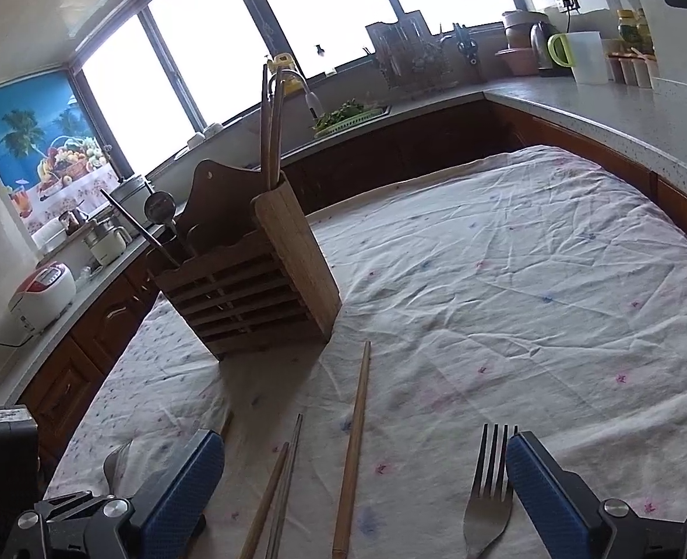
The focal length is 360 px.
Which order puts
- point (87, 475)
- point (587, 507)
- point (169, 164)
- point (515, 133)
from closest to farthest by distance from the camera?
point (587, 507), point (87, 475), point (515, 133), point (169, 164)

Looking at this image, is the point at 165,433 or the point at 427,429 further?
the point at 165,433

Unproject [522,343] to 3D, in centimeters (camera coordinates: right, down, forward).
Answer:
(12.0, 4.0, 21.8)

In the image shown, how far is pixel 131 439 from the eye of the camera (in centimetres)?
31.0

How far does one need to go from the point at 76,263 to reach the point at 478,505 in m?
1.997

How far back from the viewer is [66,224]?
1505 mm

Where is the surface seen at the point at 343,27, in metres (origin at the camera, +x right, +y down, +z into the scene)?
(-0.021, -1.354, 1.574)

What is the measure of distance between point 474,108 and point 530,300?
42.43 inches

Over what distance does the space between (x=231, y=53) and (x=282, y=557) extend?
226.0 cm

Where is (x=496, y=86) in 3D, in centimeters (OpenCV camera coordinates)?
(53.3, -72.5, 108.8)

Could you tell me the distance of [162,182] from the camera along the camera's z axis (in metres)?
2.010

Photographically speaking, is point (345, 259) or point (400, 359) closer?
point (400, 359)

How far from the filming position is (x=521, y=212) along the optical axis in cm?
36.0

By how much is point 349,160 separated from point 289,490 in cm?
121.4

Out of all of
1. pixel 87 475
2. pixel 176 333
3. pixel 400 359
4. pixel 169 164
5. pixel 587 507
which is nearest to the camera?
pixel 587 507

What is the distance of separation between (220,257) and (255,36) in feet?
6.550

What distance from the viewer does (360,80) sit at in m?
1.561

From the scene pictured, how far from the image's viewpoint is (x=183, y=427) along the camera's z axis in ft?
0.961

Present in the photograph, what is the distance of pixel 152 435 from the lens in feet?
0.992

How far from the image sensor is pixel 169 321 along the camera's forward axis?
538 mm

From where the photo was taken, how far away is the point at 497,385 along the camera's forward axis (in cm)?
20.0

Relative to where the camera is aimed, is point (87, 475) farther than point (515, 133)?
No

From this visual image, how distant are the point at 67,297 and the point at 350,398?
1409 mm
